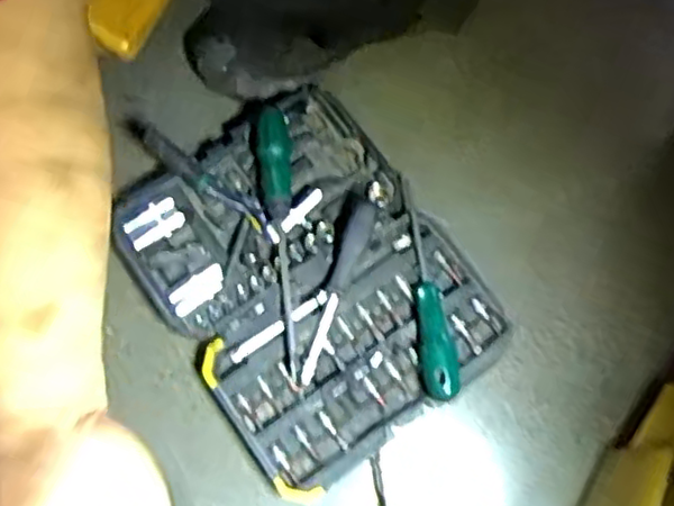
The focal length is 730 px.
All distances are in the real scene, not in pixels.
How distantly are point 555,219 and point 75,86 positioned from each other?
51.2 cm

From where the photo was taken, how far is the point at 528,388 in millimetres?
645

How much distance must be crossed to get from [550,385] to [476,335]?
0.079 m

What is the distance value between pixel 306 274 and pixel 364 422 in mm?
133

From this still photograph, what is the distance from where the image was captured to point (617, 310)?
2.149 ft

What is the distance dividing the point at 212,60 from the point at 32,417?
48.0 centimetres

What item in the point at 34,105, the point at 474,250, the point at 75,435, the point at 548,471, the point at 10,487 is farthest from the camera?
the point at 474,250

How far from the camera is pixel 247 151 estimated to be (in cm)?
67.8

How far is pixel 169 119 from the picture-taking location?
74.7 cm

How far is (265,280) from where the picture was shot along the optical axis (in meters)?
0.637

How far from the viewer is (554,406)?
2.081 feet

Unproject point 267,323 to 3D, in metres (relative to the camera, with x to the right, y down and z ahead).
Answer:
(-0.059, 0.059, 0.625)

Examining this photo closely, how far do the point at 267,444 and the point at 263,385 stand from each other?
4.9 centimetres

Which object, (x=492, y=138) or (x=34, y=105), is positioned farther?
(x=492, y=138)

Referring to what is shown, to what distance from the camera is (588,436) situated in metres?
0.620

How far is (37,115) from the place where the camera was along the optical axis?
297 millimetres

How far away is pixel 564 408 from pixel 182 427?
328 mm

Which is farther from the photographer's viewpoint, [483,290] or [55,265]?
[483,290]

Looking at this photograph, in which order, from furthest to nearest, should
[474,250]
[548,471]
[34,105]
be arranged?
[474,250], [548,471], [34,105]

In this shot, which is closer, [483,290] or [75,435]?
[75,435]

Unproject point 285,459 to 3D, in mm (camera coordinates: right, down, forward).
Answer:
(-42, 168, 604)

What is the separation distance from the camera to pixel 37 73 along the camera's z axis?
30.0cm

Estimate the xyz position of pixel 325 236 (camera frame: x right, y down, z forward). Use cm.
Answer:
(-1.0, -1.5, 64.2)
